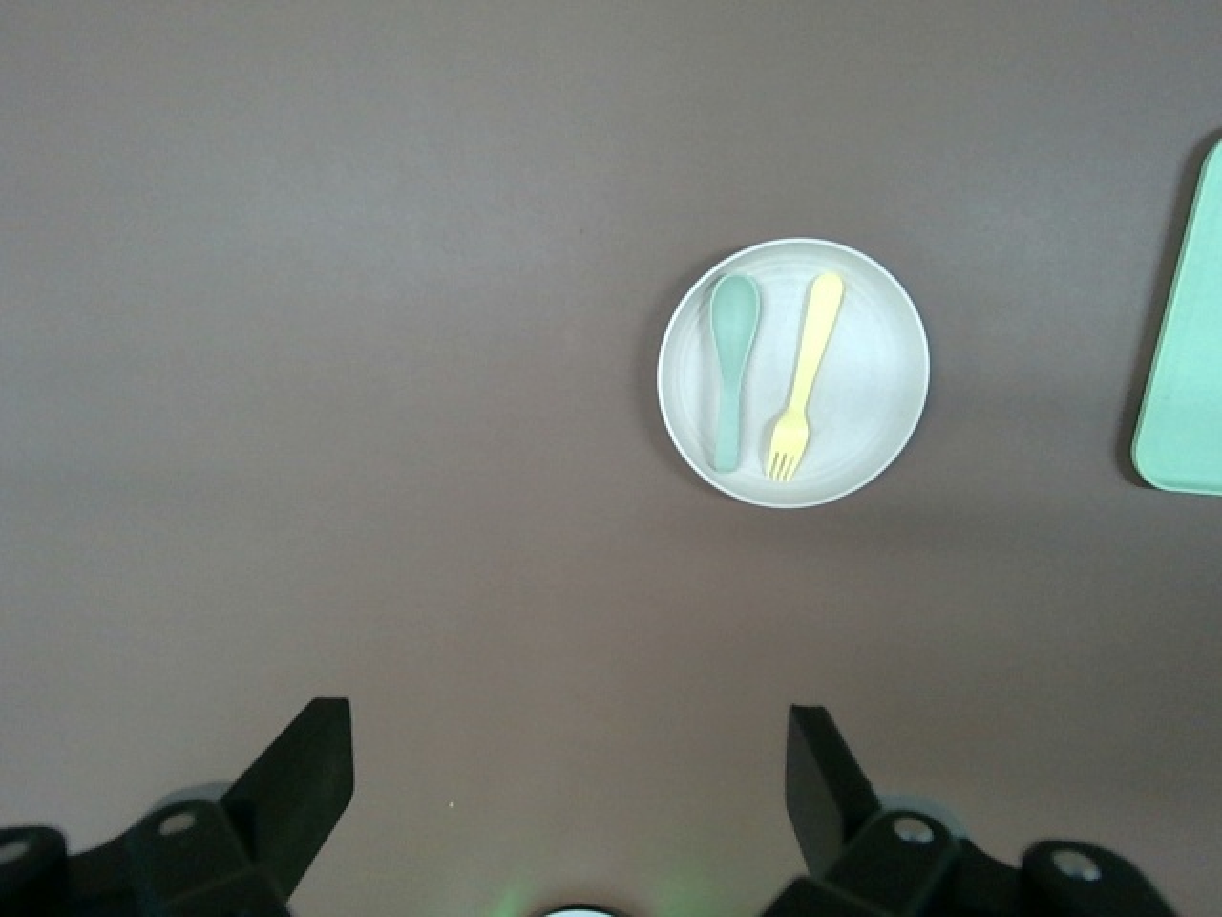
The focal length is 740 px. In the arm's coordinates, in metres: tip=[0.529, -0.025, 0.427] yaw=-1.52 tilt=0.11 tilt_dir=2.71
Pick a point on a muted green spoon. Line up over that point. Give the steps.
Muted green spoon: at (736, 295)
Going straight down, the gripper lands at: (631, 445)
Gap right in the picture ≈ 0.079 m
Gap up in the picture ≈ 0.115 m
Picture right, in the arm's axes = (cos(yaw), sin(yaw)) = (cos(-1.52), sin(-1.52)) = (0.051, -0.999)
Picture up, in the arm's axes = (-sin(yaw), cos(yaw)) = (0.999, 0.051)
Move = gap right × picture right + gap up × picture up = 0.079 × (0.051, -0.999) + 0.115 × (0.999, 0.051) = (0.119, -0.073) m
Target = tip + move = (0.529, -0.025) + (0.119, -0.073) = (0.648, -0.098) m
Length of the move = √(0.119² + (-0.073)²) = 0.140 m
Lined up before the move (within 0.02 m)? 0.140 ≥ 0.02, so no
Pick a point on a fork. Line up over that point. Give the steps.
Fork: at (791, 434)
Going straight down, the gripper lands at: (631, 445)
Gap right in the picture ≈ 0.124 m
Gap up in the picture ≈ 0.010 m
Picture right, in the arm's axes = (cos(yaw), sin(yaw)) = (cos(-1.52), sin(-1.52)) = (0.051, -0.999)
Picture up, in the arm's axes = (-sin(yaw), cos(yaw)) = (0.999, 0.051)
Move = gap right × picture right + gap up × picture up = 0.124 × (0.051, -0.999) + 0.010 × (0.999, 0.051) = (0.016, -0.123) m
Target = tip + move = (0.529, -0.025) + (0.016, -0.123) = (0.545, -0.148) m
Length of the move = √(0.016² + (-0.123)²) = 0.124 m
Lined up before the move (within 0.02 m)? 0.124 ≥ 0.02, so no
